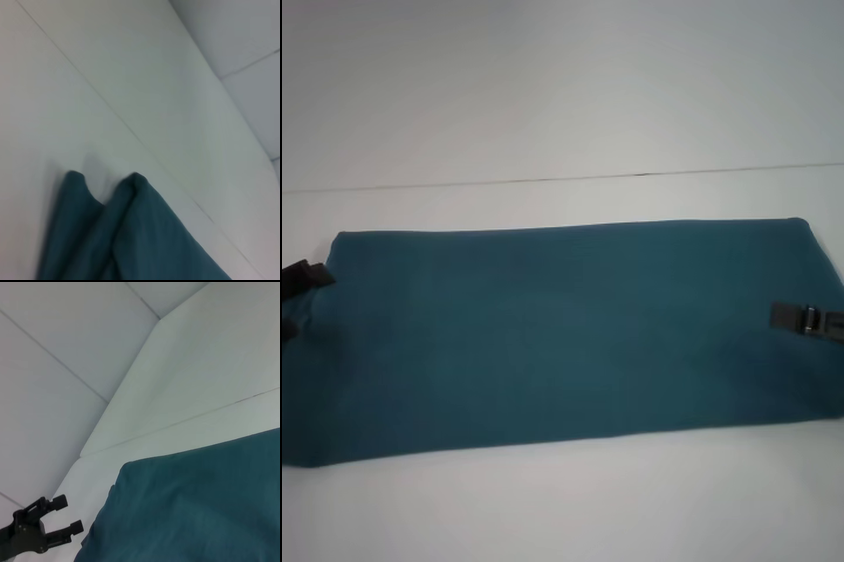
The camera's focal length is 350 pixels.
Given the table located at (23, 87) and pixel (249, 67), return the one farther from the camera. Tell me briefly.
=> That's pixel (249, 67).
Depth reading at the shirt located at (133, 239) in centimetres? Tell me briefly.
=> Close to 27.8cm.
Any idea how far the table located at (23, 87) is from pixel (126, 28) in centimetres? Tell me briefly.
=> My estimate is 29.5cm.
depth of pixel (126, 28)
Use centimetres. Tell me briefly.
=> 51.8cm.
how far is it pixel (266, 177) to the shirt located at (133, 239)
Use centimetres. Tell me briefly.
=> Just about 81.3cm.
